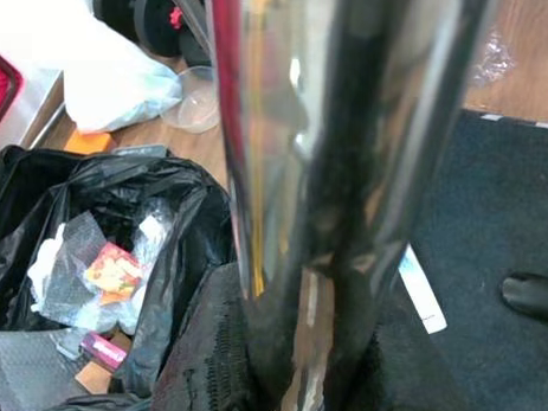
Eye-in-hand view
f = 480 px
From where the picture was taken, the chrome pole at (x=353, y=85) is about 4.9 centimetres away.
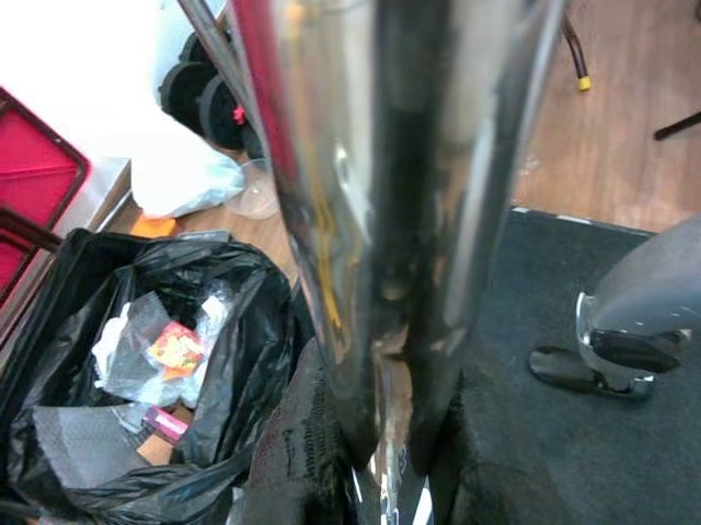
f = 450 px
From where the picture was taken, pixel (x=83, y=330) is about 73.9 centimetres away.
